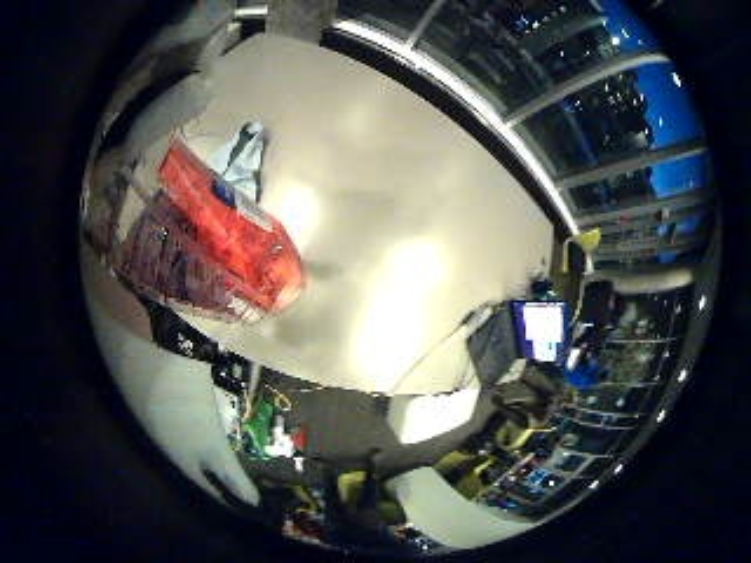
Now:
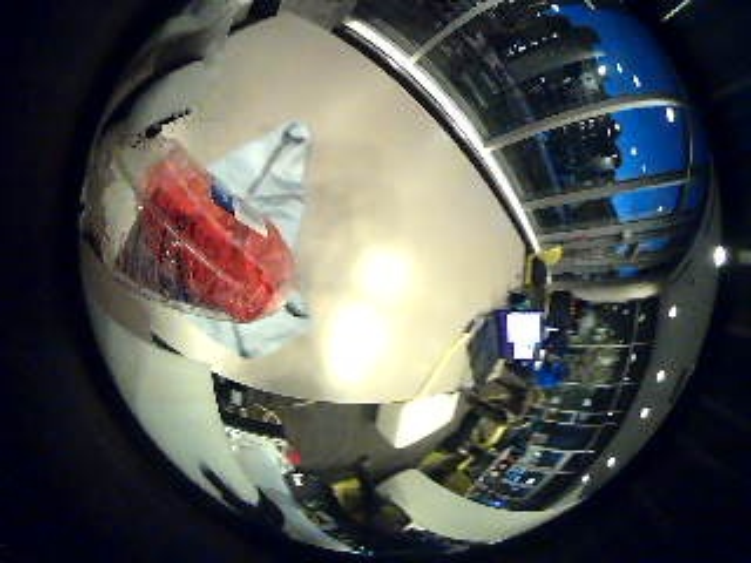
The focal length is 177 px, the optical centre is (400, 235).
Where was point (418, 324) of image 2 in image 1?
[389, 307]
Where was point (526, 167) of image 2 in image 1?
[555, 141]
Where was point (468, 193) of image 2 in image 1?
[462, 162]
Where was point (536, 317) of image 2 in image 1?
[557, 310]
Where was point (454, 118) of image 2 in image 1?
[465, 98]
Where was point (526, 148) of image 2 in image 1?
[552, 119]
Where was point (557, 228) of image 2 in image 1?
[595, 209]
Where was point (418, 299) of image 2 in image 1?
[387, 278]
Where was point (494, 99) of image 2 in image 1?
[512, 75]
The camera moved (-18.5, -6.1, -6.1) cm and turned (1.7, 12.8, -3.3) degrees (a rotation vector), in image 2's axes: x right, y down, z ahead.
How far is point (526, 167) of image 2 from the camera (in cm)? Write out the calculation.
Same point in image 1: (555, 141)
Lens distortion: too large to triangulate
Depth by eye ≈ 274.2 cm
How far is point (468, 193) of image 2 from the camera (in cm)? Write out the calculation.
Same point in image 1: (462, 162)
Lens distortion: small
Corrected for the turn = (462, 162) rotated by (-1.7, -12.8, 3.3) degrees = (423, 174)
Shift in x = 423 − 468 = -45 px
Pixels from centre = 423 − 400 = 23 px
Depth = (focal length × move right − pixels from centre × move ahead) / shift = (177 × (-18.5) − 23 × (-6.1)) / (-45) = (-3274.5 − (-140.3)) / (-45) = -3134.2 / (-45) = 69.6 cm
